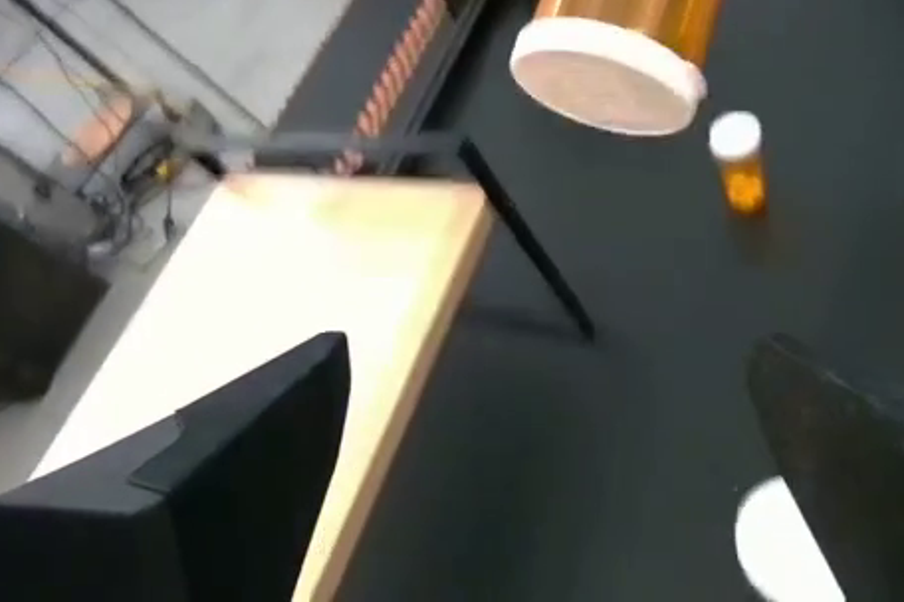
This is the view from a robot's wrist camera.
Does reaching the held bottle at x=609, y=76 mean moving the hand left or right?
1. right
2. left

1

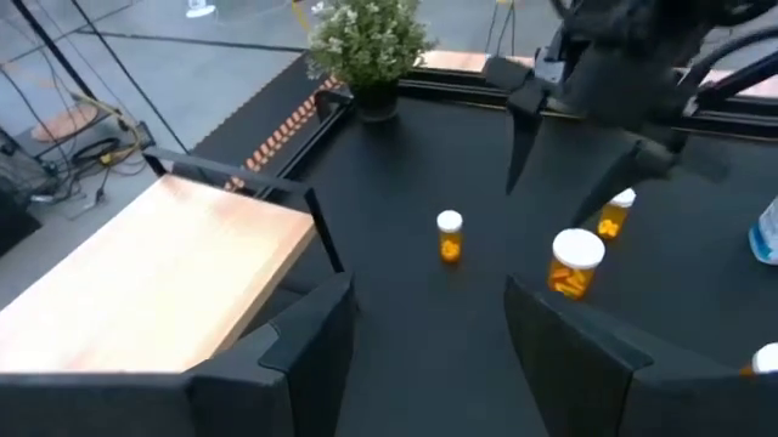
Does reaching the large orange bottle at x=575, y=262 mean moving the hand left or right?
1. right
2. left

1

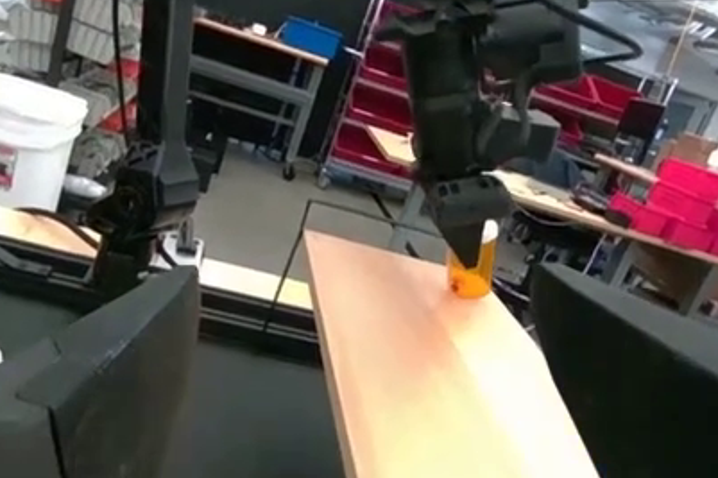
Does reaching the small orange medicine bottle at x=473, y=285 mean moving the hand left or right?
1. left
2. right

2

